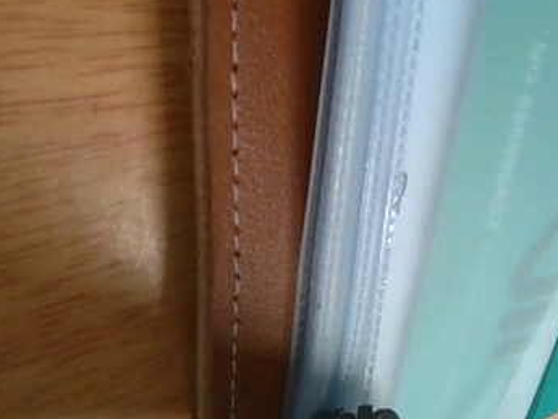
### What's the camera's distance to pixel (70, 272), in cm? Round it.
Approximately 7 centimeters

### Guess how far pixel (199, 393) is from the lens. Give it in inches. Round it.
Approximately 3 inches

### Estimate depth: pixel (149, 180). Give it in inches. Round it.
Approximately 3 inches

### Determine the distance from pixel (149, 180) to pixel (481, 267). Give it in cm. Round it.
Approximately 5 centimeters

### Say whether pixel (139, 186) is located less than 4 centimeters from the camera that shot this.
No

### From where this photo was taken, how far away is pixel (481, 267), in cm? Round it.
Approximately 9 centimeters

